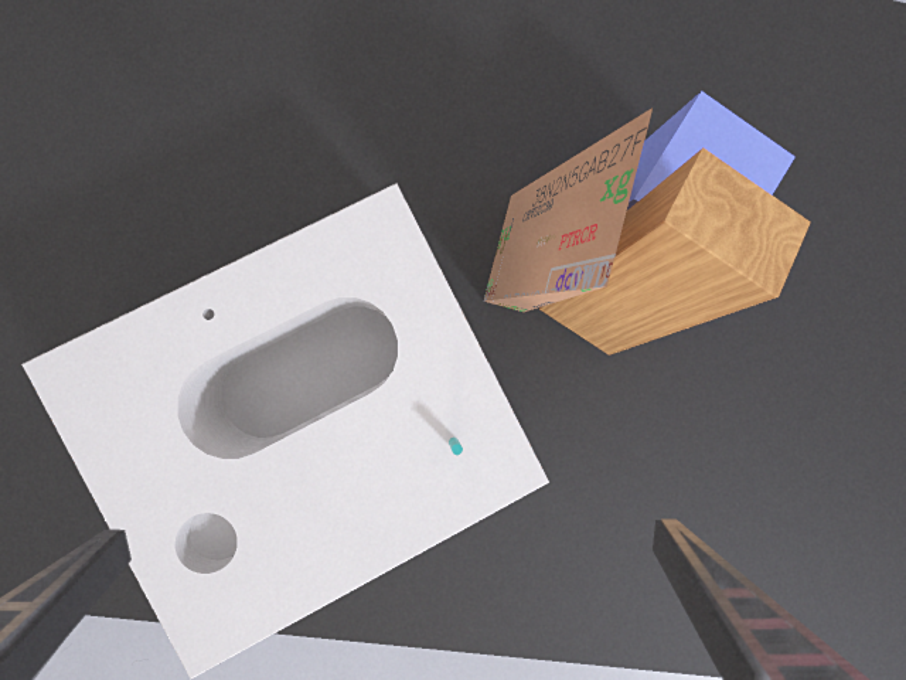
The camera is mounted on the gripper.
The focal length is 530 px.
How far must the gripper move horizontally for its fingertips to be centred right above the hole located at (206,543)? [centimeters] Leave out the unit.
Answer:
8
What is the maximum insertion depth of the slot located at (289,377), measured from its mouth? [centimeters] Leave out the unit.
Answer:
5
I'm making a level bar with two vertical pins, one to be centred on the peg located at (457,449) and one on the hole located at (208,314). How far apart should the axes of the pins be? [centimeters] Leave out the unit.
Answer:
10
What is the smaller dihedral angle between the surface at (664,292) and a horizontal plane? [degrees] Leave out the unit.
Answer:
78
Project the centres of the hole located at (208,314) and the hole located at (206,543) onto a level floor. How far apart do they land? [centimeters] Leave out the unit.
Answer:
8
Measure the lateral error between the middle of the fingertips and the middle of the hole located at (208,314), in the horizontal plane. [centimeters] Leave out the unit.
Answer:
9
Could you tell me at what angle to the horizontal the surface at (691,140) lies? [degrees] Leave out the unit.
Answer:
0
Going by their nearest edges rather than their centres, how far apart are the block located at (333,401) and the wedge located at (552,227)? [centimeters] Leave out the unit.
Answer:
2
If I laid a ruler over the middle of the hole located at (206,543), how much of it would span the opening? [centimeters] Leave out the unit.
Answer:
2
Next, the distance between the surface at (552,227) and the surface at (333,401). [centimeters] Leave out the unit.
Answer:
12
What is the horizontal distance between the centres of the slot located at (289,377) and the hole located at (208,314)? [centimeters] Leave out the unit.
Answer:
4
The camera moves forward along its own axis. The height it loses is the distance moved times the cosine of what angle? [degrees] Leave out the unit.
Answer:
5
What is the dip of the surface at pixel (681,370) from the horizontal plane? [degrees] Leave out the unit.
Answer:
0
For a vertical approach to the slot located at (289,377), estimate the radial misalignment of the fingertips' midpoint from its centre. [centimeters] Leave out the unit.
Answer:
5
